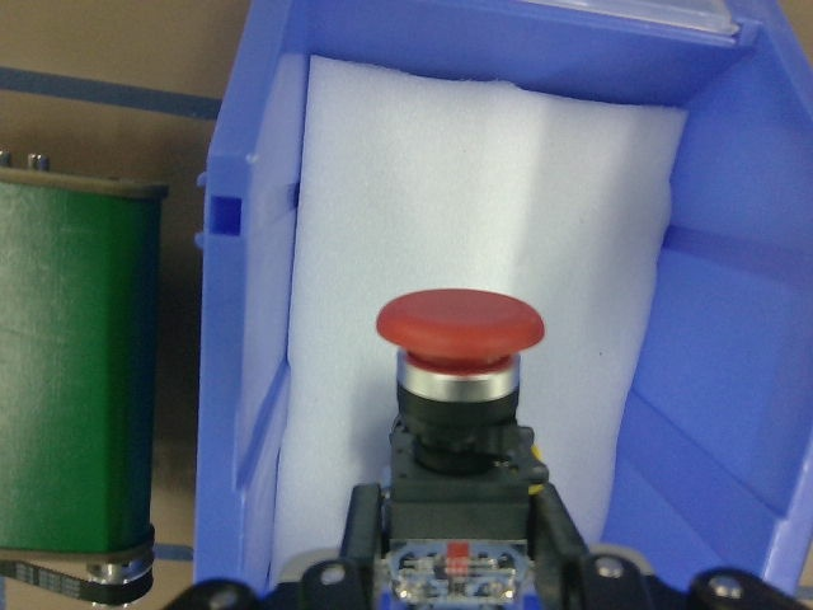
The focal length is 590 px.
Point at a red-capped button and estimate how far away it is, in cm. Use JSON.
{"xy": [450, 327], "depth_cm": 13.8}
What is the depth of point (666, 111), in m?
0.270
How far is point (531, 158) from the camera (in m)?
0.270
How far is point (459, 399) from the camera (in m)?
0.138
